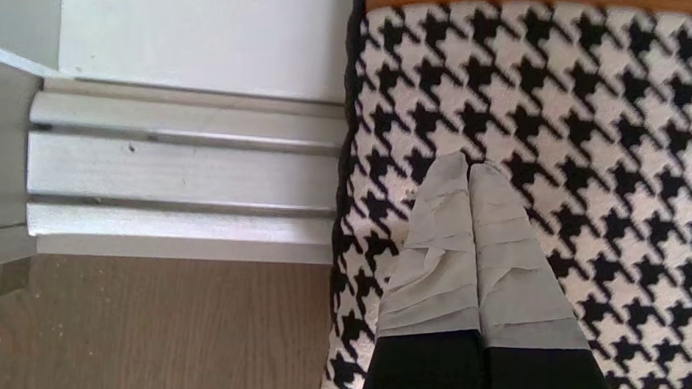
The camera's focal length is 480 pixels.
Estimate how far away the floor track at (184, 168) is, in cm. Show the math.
Physical size ≈ 10.3 cm
Endpoints: (180, 258), (189, 92)
Apparent size = √((189 − 180)² + (258 − 92)²) = 166 px
Distance from the camera = focal length × physical size ÷ apparent size = 480 × 10.3 ÷ 166 = 29.8 cm
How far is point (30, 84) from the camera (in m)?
0.257
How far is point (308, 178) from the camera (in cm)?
30.2
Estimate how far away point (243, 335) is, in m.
0.353
